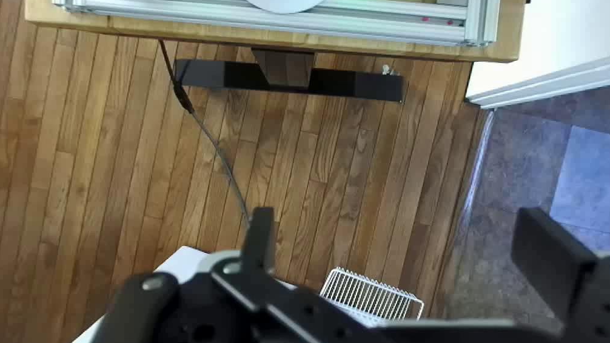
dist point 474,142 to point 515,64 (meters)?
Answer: 0.36
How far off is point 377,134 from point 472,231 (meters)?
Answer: 0.40
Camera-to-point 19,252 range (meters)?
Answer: 1.40
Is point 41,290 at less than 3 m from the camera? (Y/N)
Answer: Y
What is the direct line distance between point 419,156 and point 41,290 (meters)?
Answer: 1.25
